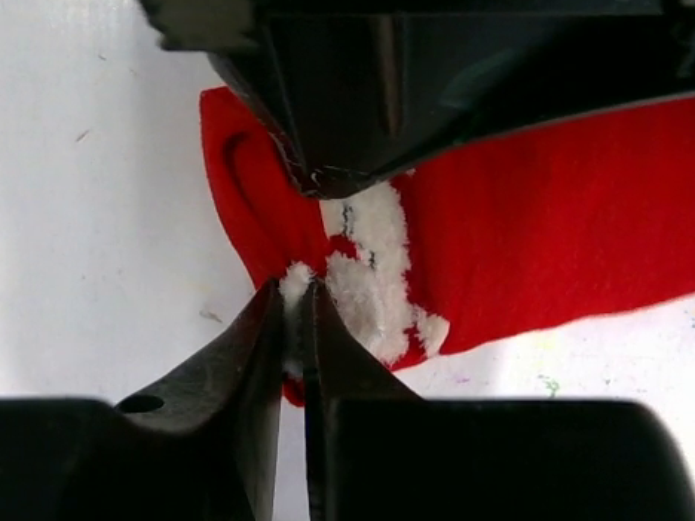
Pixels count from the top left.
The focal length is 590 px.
Tell me if pixel x=162, y=60 is farther away than pixel x=24, y=440. Answer yes or no.
yes
Please estimate how far pixel x=279, y=73 lies from pixel x=162, y=80. Tell me briefly.
They're about 6.3 cm apart.
Does the gap between the lens and pixel x=279, y=73 exceed 20 cm? Answer yes or no.
no
distance from pixel x=162, y=60 to pixel x=149, y=242? Tell me briefly.
roughly 4.8 cm
